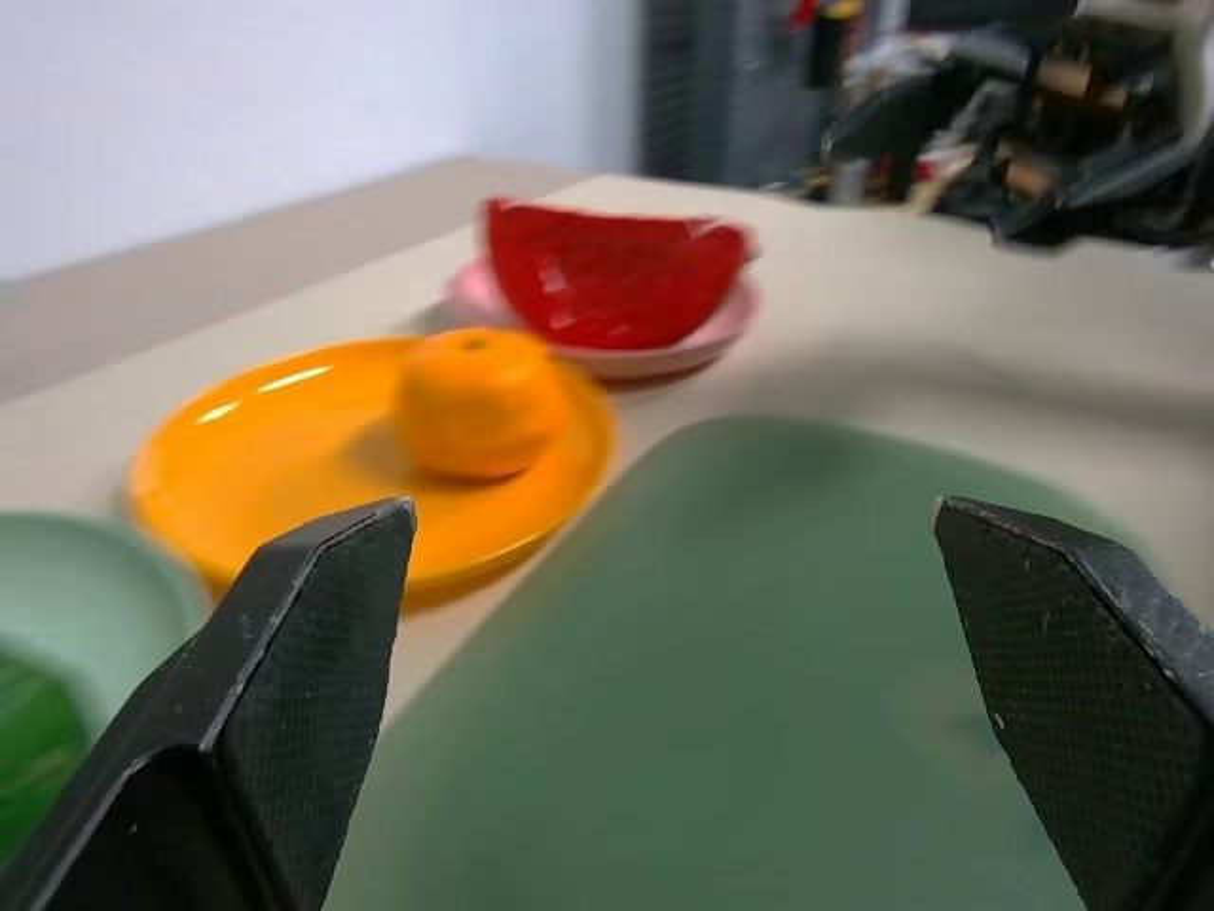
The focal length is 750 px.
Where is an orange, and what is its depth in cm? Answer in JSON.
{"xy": [482, 399], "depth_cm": 29.9}
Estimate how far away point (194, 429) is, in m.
0.33
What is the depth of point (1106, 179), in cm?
22.0
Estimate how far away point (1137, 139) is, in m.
0.24
